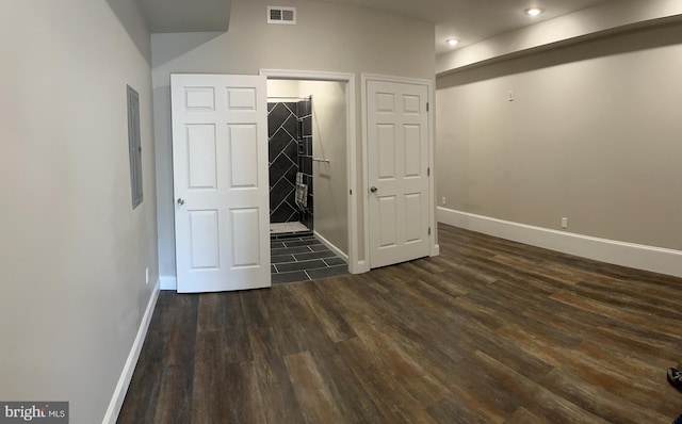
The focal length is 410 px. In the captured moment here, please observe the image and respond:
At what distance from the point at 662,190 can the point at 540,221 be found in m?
1.46

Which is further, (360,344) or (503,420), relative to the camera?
(360,344)

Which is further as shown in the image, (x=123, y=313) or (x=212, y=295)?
(x=212, y=295)

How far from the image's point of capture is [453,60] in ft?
20.9

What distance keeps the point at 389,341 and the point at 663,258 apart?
333 centimetres

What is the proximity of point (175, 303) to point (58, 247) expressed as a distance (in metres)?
2.41

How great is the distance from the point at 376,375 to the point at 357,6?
363 cm

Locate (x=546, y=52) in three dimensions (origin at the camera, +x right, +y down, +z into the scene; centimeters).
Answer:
(264, -205, 527)

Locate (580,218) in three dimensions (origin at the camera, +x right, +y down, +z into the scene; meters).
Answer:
(2.93, 0.08, 5.01)

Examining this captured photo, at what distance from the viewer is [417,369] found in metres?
2.51

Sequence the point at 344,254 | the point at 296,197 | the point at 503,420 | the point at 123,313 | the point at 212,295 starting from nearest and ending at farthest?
1. the point at 503,420
2. the point at 123,313
3. the point at 212,295
4. the point at 344,254
5. the point at 296,197

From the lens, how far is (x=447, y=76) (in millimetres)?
6973

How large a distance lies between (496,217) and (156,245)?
4.74 m

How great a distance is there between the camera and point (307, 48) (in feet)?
13.6

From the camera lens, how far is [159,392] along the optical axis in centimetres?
228

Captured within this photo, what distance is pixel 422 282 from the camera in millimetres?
4160

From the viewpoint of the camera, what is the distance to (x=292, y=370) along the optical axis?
252 centimetres

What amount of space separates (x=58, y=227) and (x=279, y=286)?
9.11 ft

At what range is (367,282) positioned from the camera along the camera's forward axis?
4.19 m

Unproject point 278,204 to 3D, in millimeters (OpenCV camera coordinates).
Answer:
(-1113, -143, 7305)

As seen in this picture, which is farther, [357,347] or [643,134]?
[643,134]

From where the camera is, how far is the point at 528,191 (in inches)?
223

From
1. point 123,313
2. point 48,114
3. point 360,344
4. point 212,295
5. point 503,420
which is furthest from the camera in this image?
point 212,295
